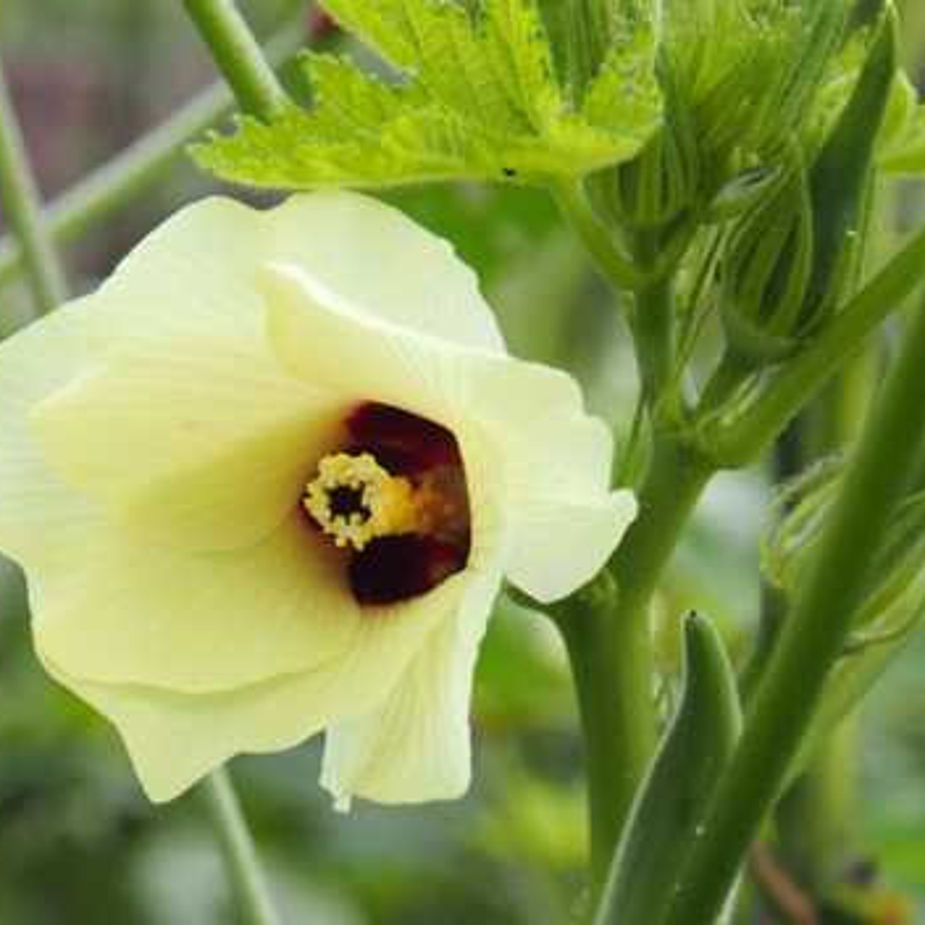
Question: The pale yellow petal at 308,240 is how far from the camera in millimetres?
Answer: Roughly 436 millimeters.

